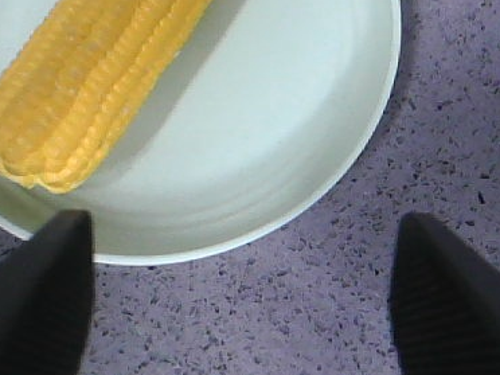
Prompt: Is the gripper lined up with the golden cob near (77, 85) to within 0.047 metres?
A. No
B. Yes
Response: A

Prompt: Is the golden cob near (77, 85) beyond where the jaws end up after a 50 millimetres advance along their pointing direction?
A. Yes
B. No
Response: A

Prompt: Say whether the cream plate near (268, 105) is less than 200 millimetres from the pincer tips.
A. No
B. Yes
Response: B

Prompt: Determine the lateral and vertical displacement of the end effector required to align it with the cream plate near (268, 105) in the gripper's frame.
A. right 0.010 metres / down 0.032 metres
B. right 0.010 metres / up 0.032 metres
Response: A

